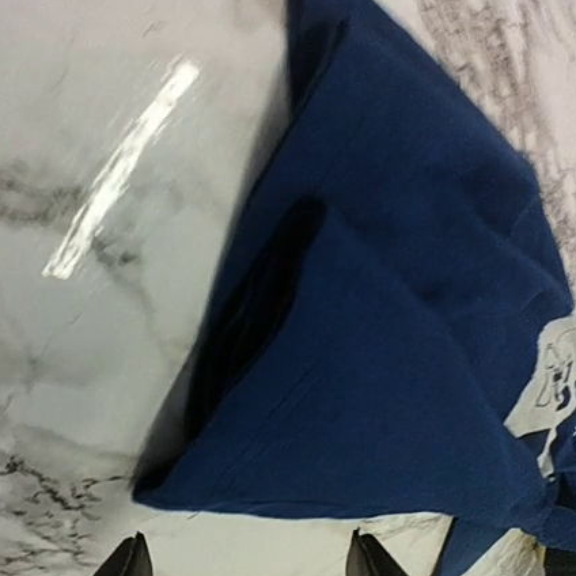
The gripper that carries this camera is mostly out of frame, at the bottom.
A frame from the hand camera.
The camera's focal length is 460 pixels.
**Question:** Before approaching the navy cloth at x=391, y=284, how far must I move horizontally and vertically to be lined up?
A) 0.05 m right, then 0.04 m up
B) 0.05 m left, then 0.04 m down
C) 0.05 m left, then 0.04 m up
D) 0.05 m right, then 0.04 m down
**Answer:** A) 0.05 m right, then 0.04 m up

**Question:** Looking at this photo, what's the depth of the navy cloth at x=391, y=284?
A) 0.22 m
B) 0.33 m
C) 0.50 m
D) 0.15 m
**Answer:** D) 0.15 m

